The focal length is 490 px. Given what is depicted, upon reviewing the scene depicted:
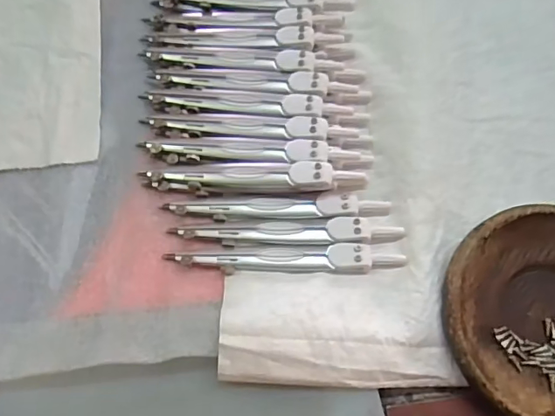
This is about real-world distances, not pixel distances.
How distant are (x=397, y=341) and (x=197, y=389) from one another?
10.3 centimetres

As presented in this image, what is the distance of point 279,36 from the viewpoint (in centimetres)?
31.4

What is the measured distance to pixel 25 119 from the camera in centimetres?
30.2

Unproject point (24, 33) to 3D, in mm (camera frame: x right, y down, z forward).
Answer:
(-167, -115, 322)

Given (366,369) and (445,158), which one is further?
(445,158)

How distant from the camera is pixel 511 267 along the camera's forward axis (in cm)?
26.8

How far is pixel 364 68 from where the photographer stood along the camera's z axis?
31.7 centimetres

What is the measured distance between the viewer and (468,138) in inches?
11.73

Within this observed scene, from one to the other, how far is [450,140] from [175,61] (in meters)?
0.18

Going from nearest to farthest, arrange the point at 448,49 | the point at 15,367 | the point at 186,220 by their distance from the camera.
the point at 15,367 < the point at 186,220 < the point at 448,49

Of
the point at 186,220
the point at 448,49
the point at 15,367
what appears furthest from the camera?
the point at 448,49

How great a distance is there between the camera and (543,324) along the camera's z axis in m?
0.26

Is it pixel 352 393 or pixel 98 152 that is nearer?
pixel 352 393

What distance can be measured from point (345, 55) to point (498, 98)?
101 mm

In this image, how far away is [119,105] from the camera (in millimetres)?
308

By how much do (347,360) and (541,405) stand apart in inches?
3.83

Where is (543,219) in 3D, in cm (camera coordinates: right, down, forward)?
(14.7, 0.7, 27.1)

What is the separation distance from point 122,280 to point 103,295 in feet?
0.04

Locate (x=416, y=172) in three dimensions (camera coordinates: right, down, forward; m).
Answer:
(0.080, -0.020, 0.283)

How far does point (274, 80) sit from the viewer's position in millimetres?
303

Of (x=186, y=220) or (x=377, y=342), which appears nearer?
(x=377, y=342)

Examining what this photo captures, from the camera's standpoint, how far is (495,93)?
311 millimetres

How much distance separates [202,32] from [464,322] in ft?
0.78
